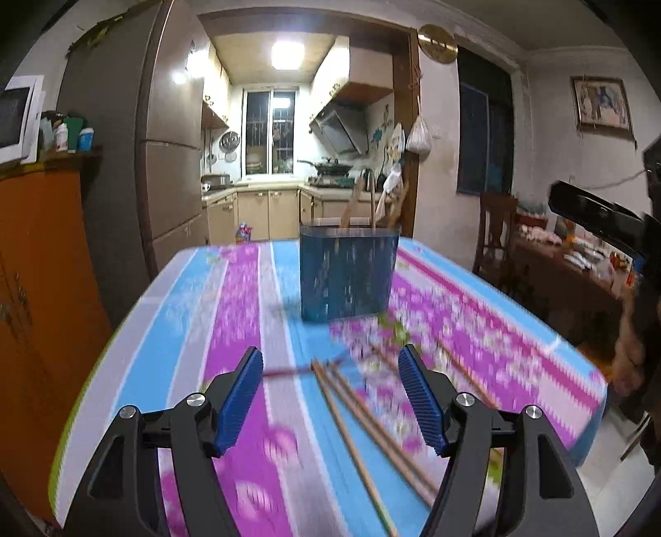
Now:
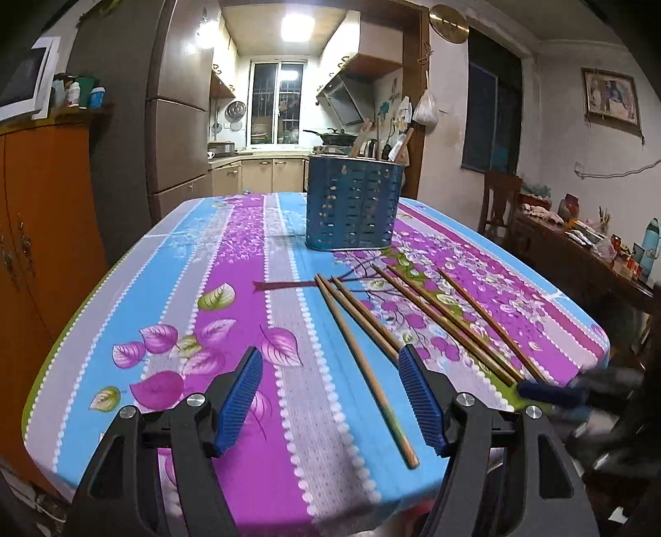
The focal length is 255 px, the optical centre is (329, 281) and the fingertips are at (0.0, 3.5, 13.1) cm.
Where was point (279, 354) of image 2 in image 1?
[280, 451]
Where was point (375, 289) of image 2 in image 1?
[371, 372]
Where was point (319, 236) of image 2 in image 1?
[314, 307]
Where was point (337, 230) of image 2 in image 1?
[332, 300]
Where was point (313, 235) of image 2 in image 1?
[308, 304]
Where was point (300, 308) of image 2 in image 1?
[298, 401]
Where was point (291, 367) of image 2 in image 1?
[291, 467]
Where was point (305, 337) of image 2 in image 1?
[303, 434]
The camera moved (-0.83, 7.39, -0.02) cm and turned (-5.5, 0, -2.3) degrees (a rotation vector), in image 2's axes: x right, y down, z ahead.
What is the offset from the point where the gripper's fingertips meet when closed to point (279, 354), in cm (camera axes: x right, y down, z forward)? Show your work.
Same point in image 1: (280, 451)
Lens distortion: too large to triangulate
Depth ≈ 20.2 cm
Right of the camera ≈ -4.1 cm
Down from the camera ≈ 6.0 cm
From the fingertips = (right, down, depth) - fingertips = (-4.1, 6.0, 20.2) - (0.0, 3.5, 13.1) = (-4.1, 2.5, 7.1) cm
Between the fingers? no
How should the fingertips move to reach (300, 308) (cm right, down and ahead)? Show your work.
Same point in image 1: (298, 401)
Lens distortion: too large to triangulate
Depth ≈ 25.8 cm
Right of the camera = (x - centre x) * depth / focal length = (300 - 329) * 25.8 / 255 = -2.9 cm
Down from the camera = (y - centre y) * depth / focal length = (308 - 281) * 25.8 / 255 = 2.7 cm
From the fingertips = (right, down, depth) - fingertips = (-2.9, 2.7, 25.8) - (0.0, 3.5, 13.1) = (-2.9, -0.8, 12.7) cm
Between the fingers? no
